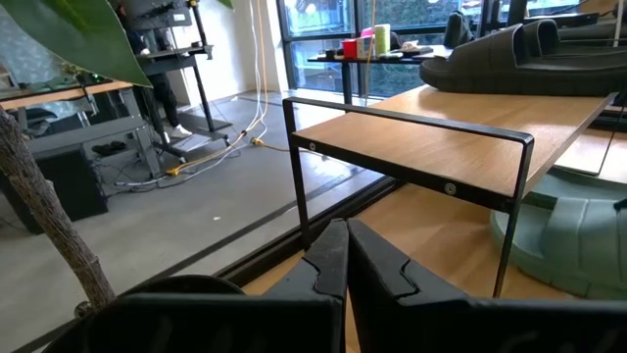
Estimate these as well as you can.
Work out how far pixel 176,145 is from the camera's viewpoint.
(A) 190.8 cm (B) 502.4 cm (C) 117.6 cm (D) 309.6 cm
(D) 309.6 cm

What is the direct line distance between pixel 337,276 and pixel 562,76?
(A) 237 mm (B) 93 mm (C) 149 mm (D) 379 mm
(D) 379 mm

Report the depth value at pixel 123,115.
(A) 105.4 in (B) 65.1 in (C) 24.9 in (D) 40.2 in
(A) 105.4 in

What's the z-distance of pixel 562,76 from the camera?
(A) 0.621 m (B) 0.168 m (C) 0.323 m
(C) 0.323 m

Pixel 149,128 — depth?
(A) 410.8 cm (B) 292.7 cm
(B) 292.7 cm

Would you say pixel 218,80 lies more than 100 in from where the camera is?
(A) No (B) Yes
(B) Yes

